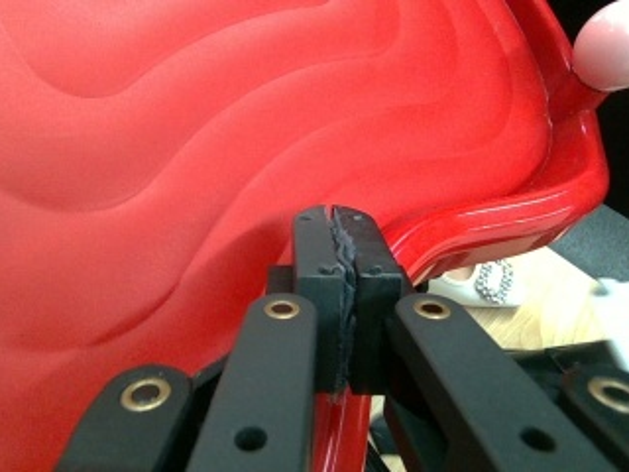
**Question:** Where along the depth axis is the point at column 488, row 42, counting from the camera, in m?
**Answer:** 0.186 m

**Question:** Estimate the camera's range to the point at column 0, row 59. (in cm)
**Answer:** 9.2 cm

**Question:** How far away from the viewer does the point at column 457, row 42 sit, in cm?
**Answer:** 17.9 cm

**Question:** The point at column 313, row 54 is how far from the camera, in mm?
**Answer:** 144 mm

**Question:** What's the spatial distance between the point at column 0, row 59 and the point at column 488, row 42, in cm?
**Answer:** 17.8 cm

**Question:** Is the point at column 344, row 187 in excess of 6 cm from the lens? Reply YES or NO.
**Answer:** YES

